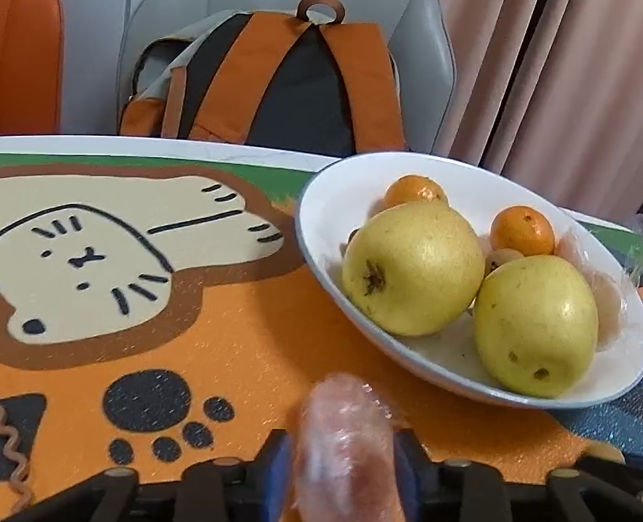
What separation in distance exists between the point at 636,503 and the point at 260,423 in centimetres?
14.8

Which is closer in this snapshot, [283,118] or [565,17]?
[283,118]

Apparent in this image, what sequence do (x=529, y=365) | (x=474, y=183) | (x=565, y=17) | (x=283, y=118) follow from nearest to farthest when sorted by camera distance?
(x=529, y=365), (x=474, y=183), (x=283, y=118), (x=565, y=17)

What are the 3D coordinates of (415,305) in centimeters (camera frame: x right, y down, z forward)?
(3.8, 1.8, 19.7)

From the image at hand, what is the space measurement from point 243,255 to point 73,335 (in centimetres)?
10.4

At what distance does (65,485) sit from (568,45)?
5.351 feet

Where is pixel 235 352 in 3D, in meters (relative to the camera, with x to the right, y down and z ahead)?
(-0.039, 0.041, 0.218)

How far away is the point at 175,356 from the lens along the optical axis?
0.684 feet

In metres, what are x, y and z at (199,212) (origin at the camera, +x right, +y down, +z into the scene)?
(-0.075, -0.031, 0.298)

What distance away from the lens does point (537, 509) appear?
8.8cm

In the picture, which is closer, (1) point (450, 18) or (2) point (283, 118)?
(2) point (283, 118)

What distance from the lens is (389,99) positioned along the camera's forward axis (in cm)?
60.0

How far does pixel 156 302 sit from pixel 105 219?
80 millimetres

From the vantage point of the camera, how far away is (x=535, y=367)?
0.602 ft

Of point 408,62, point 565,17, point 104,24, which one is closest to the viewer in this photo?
point 408,62

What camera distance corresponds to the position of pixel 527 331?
184 mm

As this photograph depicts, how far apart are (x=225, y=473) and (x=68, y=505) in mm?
36

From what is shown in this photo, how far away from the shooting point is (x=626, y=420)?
0.23m

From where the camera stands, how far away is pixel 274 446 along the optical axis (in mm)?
120

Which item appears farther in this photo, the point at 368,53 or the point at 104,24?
the point at 104,24

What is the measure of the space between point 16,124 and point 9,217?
2.095 feet

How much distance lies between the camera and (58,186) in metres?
0.30

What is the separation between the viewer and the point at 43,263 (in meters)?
0.24
